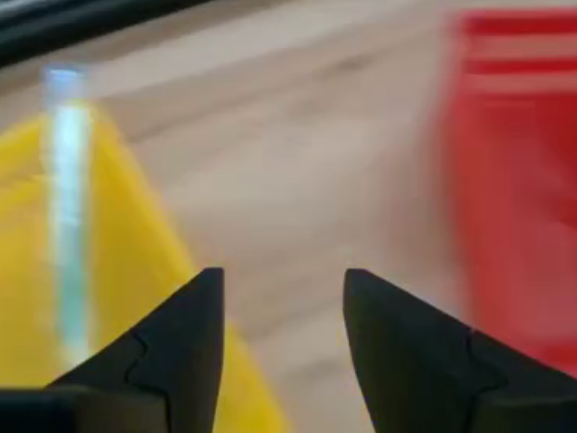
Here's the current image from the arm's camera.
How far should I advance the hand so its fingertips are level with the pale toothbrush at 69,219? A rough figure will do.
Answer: 8 centimeters.
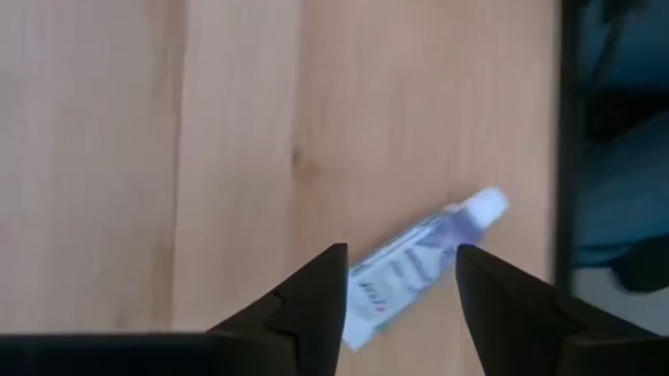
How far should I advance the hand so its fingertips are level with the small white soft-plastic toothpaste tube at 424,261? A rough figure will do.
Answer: 6 centimeters.
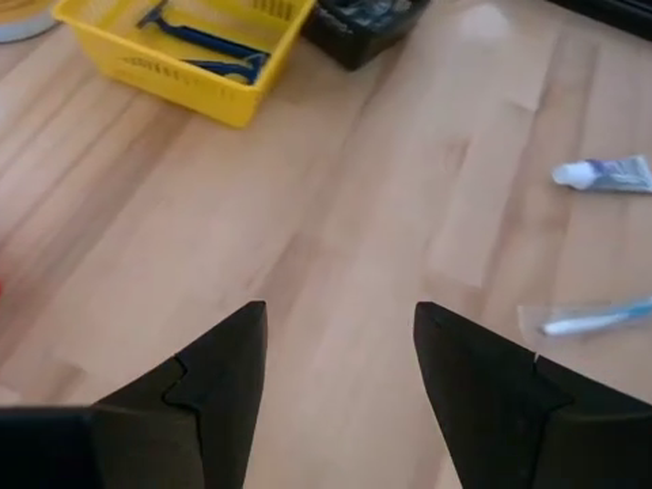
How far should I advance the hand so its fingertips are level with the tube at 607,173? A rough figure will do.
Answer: 24 centimeters.
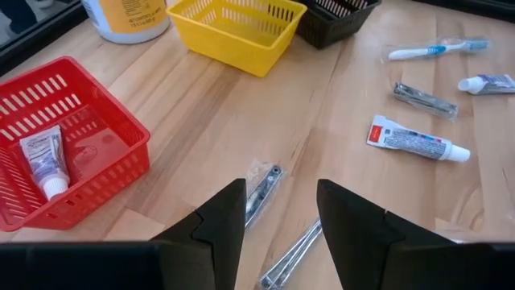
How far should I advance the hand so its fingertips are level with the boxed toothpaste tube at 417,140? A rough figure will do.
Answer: 17 centimeters.
